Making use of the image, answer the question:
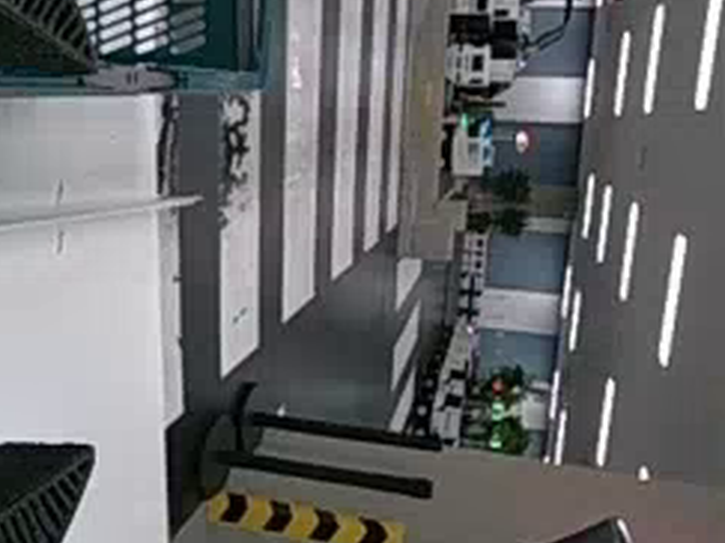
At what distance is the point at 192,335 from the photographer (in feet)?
7.75

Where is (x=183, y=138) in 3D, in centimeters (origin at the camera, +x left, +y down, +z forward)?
(60.6, -45.0, 215.7)

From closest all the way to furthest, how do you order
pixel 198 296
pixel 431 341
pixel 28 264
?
pixel 28 264 < pixel 198 296 < pixel 431 341

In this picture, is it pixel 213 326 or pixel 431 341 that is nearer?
pixel 213 326

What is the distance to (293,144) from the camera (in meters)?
3.24

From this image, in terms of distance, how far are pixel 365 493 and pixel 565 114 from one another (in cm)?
1227.0

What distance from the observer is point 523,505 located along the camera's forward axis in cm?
276.7

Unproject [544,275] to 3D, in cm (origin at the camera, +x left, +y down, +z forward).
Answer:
(-384.5, 9.1, 1389.6)

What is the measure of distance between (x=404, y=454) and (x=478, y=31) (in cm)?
717.8

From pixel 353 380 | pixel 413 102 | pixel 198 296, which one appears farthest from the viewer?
pixel 413 102

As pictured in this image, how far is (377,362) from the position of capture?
624.8 centimetres

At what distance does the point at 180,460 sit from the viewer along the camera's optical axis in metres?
2.35

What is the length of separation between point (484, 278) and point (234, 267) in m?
11.97

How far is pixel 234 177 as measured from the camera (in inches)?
101.56

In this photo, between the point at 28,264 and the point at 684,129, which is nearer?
the point at 28,264

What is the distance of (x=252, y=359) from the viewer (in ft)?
9.77

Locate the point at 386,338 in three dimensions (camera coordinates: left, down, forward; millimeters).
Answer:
(-236, 682, 6628)

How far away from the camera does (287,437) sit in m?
3.24

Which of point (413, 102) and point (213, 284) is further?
point (413, 102)

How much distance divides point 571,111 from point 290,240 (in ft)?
37.98

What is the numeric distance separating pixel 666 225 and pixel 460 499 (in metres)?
5.01

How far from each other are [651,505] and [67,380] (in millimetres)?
2863

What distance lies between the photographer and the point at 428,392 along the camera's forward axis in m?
9.90
